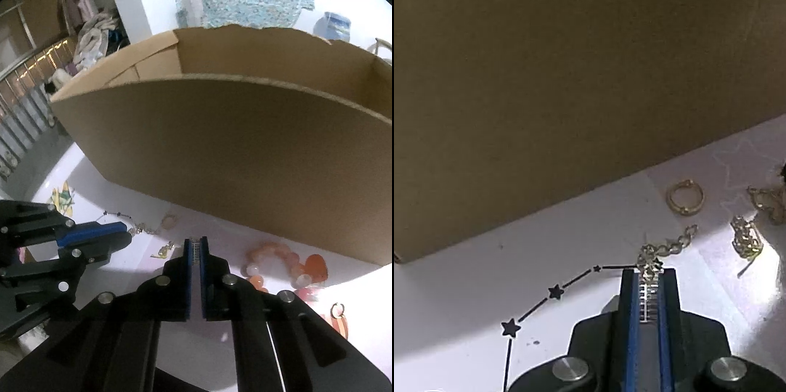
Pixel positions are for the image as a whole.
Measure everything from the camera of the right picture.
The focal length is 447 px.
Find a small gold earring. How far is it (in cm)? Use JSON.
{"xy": [745, 236], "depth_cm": 14.5}
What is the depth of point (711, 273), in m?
0.137
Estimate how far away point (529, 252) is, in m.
0.138
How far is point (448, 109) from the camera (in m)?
0.095
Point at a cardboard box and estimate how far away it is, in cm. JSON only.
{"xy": [609, 4], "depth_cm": 9.4}
